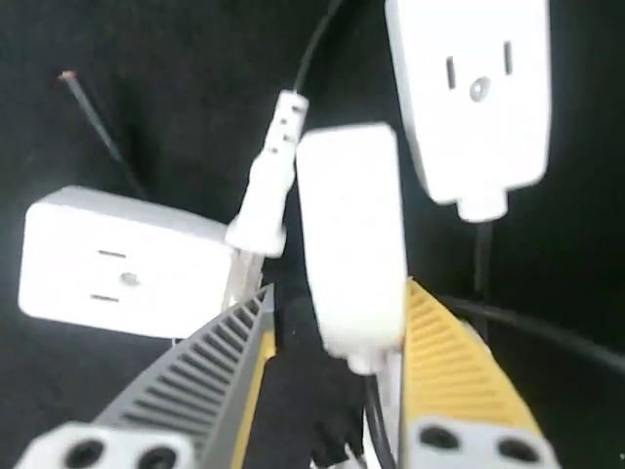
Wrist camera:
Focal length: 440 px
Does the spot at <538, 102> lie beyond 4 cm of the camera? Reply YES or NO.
YES
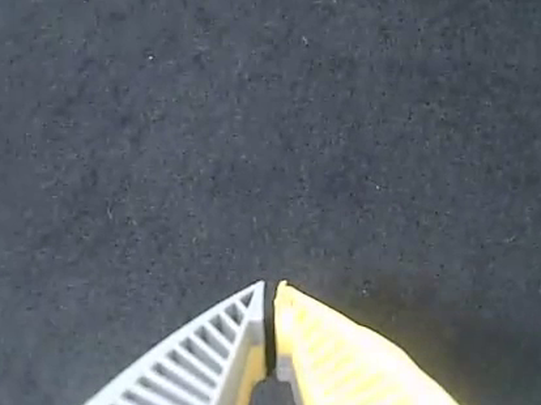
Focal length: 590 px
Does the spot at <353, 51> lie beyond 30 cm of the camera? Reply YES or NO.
NO
